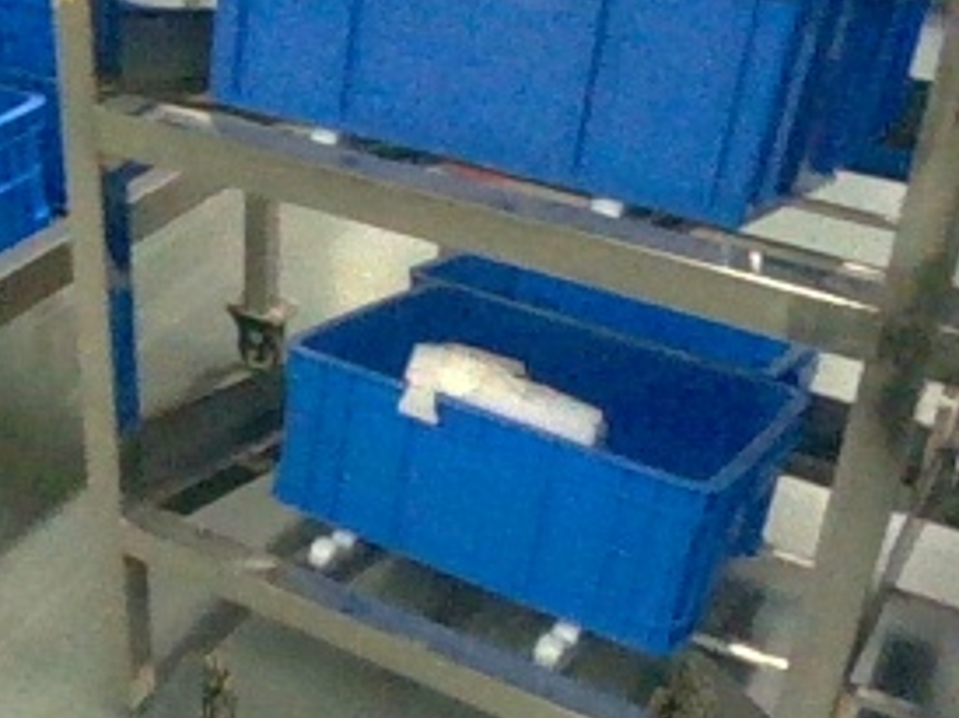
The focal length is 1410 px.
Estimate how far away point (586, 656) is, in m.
1.27
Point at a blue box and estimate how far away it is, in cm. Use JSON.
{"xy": [614, 537], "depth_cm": 119.6}
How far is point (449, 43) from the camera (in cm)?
102.1
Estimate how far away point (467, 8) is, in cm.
100.4
